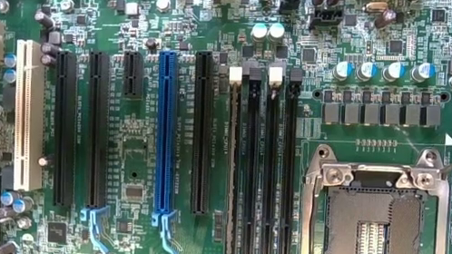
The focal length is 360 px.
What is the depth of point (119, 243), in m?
0.214
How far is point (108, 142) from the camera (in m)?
0.213
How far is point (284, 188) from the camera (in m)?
0.200
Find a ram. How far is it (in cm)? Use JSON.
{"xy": [234, 179], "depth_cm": 20.2}
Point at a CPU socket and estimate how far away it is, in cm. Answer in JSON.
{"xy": [373, 237], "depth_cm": 19.6}
